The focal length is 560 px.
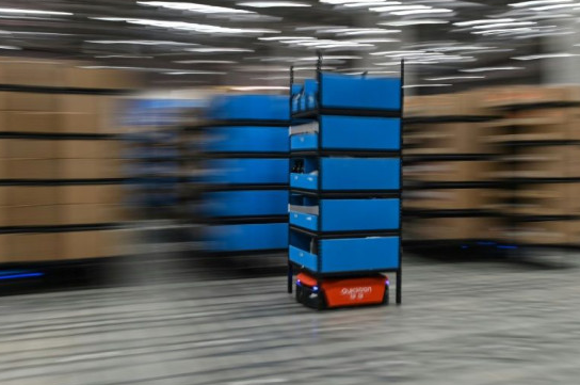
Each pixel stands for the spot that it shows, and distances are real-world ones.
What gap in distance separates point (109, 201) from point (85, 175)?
35 centimetres

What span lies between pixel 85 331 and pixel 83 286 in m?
1.68

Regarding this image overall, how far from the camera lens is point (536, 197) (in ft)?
22.5

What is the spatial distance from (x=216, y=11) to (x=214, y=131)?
9.21 metres

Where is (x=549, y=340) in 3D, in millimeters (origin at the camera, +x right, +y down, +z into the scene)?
(1856, 1058, 4012)

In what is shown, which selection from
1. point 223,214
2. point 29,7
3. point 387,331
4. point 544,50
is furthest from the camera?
point 544,50

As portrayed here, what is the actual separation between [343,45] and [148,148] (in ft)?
35.3

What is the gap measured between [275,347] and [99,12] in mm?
13069

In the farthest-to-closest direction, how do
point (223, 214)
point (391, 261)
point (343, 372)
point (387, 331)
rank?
1. point (223, 214)
2. point (391, 261)
3. point (387, 331)
4. point (343, 372)

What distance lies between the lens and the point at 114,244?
19.2 ft

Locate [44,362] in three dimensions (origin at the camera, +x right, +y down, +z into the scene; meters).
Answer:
(-1.58, 1.09, 3.63)

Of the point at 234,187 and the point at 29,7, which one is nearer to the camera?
the point at 234,187

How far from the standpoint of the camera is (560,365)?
353 centimetres

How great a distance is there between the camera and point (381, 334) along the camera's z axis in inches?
164

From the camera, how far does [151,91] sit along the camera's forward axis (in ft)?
70.3

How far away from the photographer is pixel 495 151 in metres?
7.18

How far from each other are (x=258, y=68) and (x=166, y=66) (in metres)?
3.60

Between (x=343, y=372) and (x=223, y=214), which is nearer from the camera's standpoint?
(x=343, y=372)

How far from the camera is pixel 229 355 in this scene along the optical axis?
146 inches

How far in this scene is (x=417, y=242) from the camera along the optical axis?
25.0 feet

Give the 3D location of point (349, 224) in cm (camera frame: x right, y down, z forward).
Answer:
(52, 28, 490)

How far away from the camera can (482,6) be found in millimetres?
15576

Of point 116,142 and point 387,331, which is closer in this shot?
point 387,331
